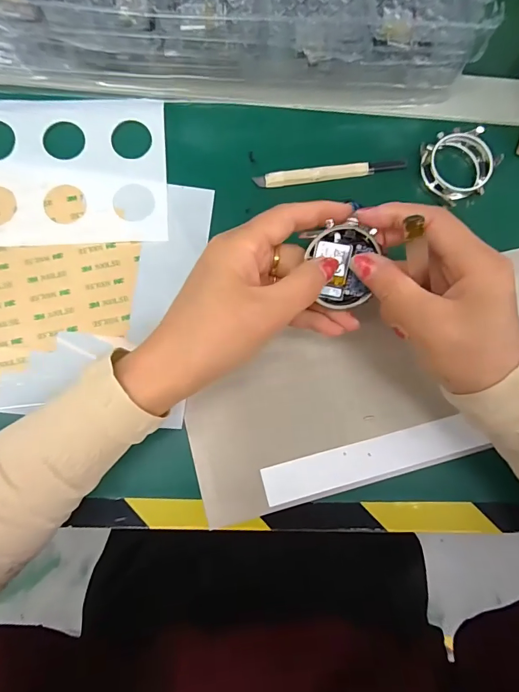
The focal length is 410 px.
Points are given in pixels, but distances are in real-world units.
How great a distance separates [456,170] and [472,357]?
185 mm

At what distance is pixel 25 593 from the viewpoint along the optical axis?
91.3cm

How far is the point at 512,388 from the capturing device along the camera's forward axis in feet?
0.66

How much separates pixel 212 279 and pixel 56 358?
0.13 m

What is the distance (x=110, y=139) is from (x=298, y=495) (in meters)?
0.28

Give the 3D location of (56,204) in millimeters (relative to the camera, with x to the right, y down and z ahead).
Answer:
(-141, -98, 283)

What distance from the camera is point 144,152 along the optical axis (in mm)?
290

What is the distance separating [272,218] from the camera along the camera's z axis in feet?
0.68

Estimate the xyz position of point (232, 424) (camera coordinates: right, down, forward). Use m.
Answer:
(-0.018, 0.052, 0.275)

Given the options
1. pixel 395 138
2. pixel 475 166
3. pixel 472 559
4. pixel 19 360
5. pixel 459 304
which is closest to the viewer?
pixel 459 304

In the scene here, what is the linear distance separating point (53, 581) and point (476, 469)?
1010mm

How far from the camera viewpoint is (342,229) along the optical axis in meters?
0.22

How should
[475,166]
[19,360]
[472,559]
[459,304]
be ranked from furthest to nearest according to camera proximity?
[472,559] → [475,166] → [19,360] → [459,304]

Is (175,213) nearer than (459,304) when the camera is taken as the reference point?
No

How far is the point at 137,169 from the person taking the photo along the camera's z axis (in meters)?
0.29

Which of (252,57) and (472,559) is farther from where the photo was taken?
(472,559)

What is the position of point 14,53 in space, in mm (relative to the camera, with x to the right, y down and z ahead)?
(-163, -195, 269)

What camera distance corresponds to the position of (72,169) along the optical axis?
287 mm

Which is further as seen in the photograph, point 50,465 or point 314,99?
point 314,99

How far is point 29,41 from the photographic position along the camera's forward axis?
0.875 ft

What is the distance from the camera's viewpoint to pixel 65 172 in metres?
0.29

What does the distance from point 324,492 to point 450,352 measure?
124 mm

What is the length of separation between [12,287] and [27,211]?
0.05 m
